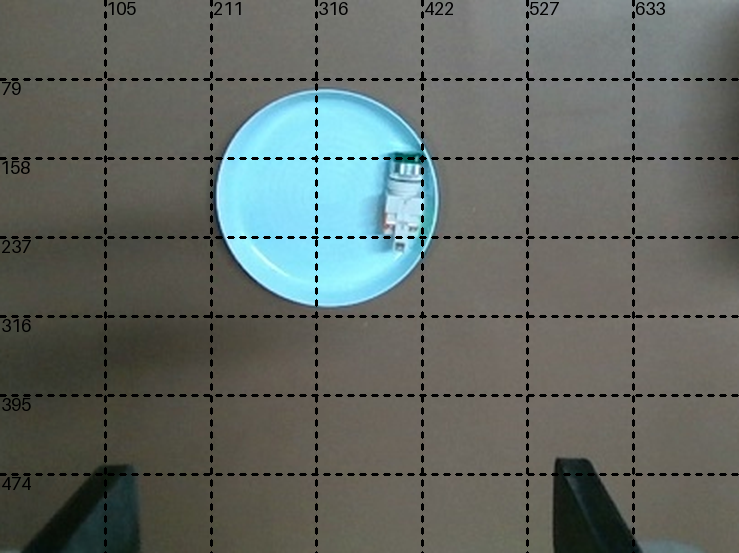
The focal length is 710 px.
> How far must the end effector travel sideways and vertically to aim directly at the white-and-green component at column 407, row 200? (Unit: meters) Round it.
Translate 0.02 m right and 0.03 m up.
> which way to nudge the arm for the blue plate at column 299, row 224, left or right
Looks like left.
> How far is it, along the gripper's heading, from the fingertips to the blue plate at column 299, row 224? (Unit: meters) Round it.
The blue plate at column 299, row 224 is 0.44 m ahead.
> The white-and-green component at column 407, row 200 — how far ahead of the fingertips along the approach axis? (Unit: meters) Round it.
0.41 m along the approach axis.
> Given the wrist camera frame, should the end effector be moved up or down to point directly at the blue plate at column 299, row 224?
Move the hand up.
